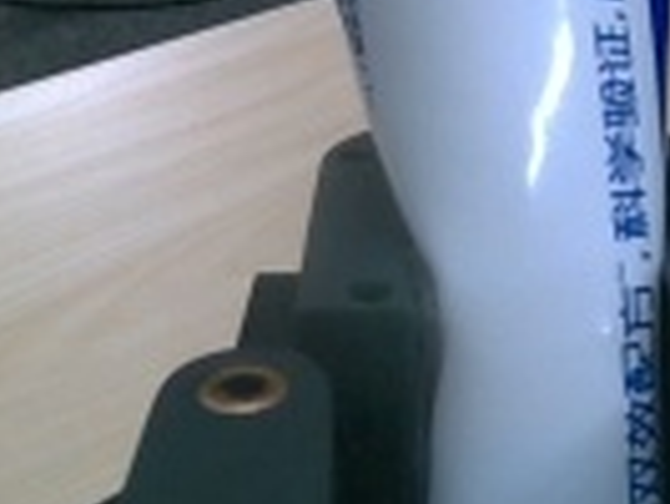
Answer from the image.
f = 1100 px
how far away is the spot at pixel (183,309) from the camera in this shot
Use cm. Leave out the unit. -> 35.0
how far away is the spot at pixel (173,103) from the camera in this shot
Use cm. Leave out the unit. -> 40.9
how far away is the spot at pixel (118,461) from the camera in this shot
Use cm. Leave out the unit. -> 31.5
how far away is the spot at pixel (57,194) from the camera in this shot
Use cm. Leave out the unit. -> 37.4
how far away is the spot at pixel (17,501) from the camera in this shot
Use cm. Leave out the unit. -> 30.5
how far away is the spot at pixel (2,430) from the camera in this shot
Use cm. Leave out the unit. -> 31.7
